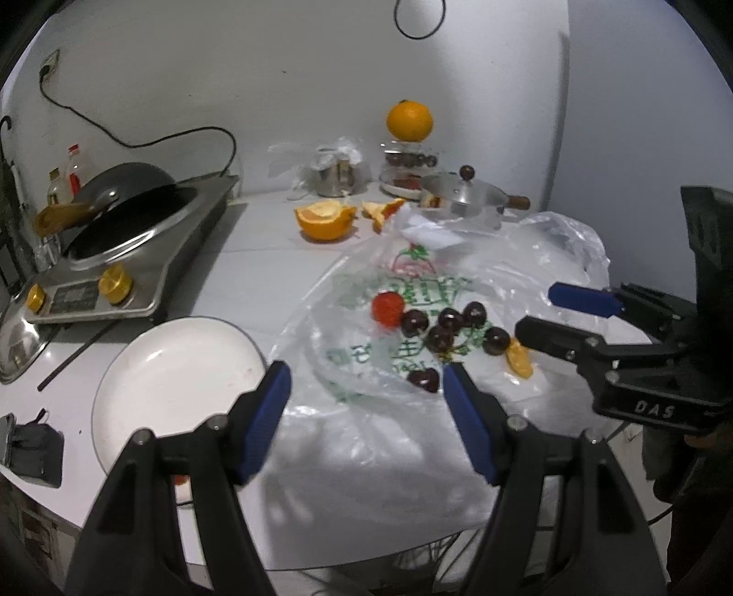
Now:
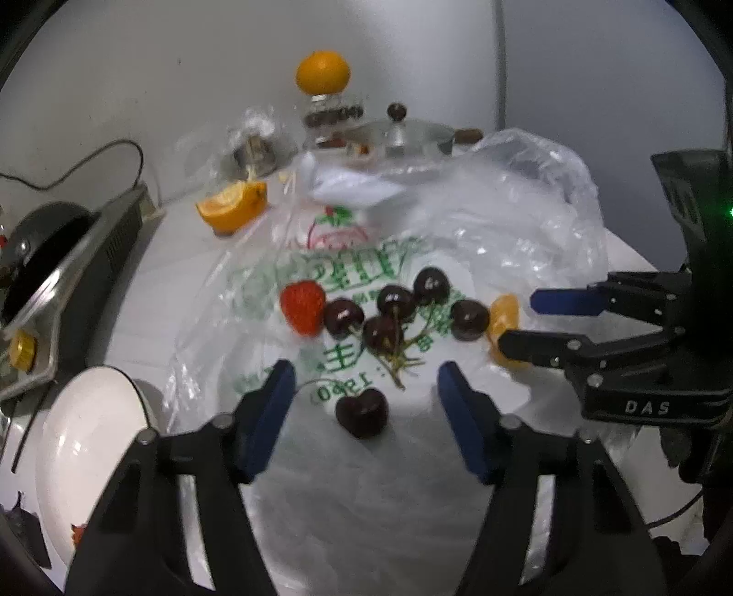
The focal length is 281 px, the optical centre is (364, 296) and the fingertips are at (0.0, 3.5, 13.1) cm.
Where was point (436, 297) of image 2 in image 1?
[476, 323]
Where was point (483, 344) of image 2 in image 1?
[502, 358]
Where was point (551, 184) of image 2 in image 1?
[574, 255]
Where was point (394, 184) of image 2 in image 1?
[459, 236]
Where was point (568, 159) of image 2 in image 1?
[589, 238]
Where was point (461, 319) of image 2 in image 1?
[492, 338]
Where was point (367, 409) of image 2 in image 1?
[427, 381]
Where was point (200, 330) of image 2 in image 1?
[306, 311]
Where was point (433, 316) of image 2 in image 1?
[472, 335]
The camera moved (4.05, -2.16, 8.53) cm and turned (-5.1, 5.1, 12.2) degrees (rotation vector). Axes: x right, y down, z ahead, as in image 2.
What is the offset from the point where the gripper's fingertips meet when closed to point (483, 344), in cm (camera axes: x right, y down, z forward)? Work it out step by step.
Same point in image 1: (502, 358)
Lens distortion: noticeable, but triangulation still works here
With the camera's turn undone = (502, 358) rotated by (5.1, -5.1, -12.2) degrees = (478, 304)
Disparity in y = 304 - 344 = -40 px
Pixels from centre = 304 - 296 = 8 px
Depth = (focal length × move down - pixels from centre × move ahead) / disparity = (281 × (-2.16) - 8 × 8.53) / (-40) = (-606.96 - 68.24) / (-40) = -675.2 / (-40) = 16.9 cm
Right of the camera ≈ 7.7 cm
Down from the camera ≈ 3.2 cm
Offset = (right, down, depth) - fingertips = (7.7, 3.2, 16.9) - (0.0, 3.5, 13.1) = (7.7, -0.3, 3.8) cm
If I closed now, would that point be between the fingertips? no
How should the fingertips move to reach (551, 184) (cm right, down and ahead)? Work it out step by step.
Same point in image 1: (574, 255)
Lens distortion: too large to triangulate
Depth ≈ 18.0 cm
Right of the camera ≈ 15.3 cm
Down from the camera ≈ -9.1 cm
Offset = (right, down, depth) - fingertips = (15.3, -9.1, 18.0) - (0.0, 3.5, 13.1) = (15.3, -12.6, 4.9) cm
If I closed now, would that point be between the fingertips? no
